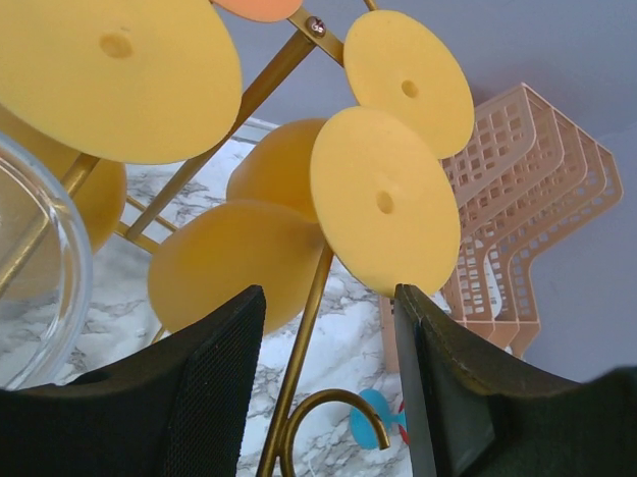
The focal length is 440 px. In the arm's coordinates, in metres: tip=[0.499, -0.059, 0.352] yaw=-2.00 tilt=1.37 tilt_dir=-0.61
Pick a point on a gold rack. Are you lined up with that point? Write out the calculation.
Gold rack: pixel (311, 38)
Going straight down, the gripper lands at: (322, 295)
Error right in the picture ≈ -0.013 m
Error up in the picture ≈ 0.107 m
Picture right, in the arm's axes = (cos(yaw), sin(yaw)) = (cos(-2.00), sin(-2.00)) = (-0.416, -0.909)
Picture up, in the arm's axes = (-sin(yaw), cos(yaw)) = (0.909, -0.416)
Move = error right × picture right + error up × picture up = -0.013 × (-0.416, -0.909) + 0.107 × (0.909, -0.416) = (0.103, -0.033) m
Goal = tip + move = (0.499, -0.059) + (0.103, -0.033) = (0.602, -0.092) m
Distance to move = √(0.103² + (-0.033)²) = 0.108 m
Lined up (within 0.02 m)? 0.108 ≥ 0.02, so no
